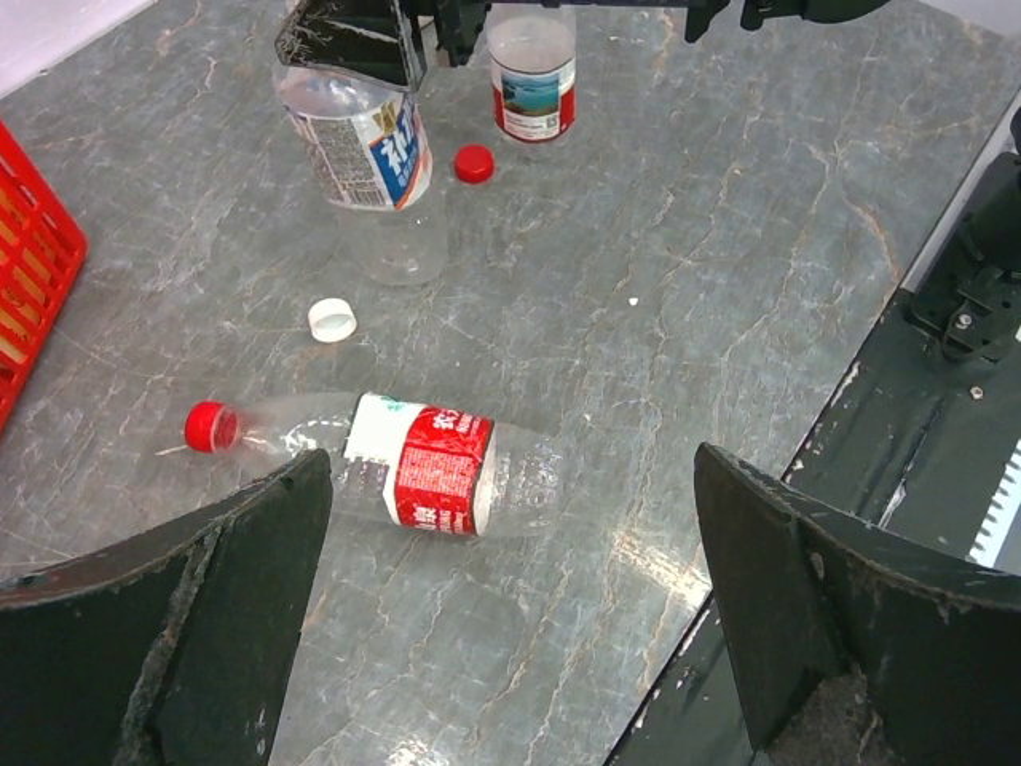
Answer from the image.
Question: If the red cap at (211, 426) drifted to the left in the image, would it gain clearance from the bottle at (437, 469)?
A. yes
B. no
Answer: A

Question: If the bottle at (437, 469) and the red cap at (211, 426) are sorted by x with reverse=False, which ends up last, the red cap at (211, 426) or the bottle at (437, 469)?
A. the red cap
B. the bottle
Answer: B

Question: Would shoving the red basket at (40, 238) rightward bring it closer to the middle of the picture?
A. no
B. yes
Answer: B

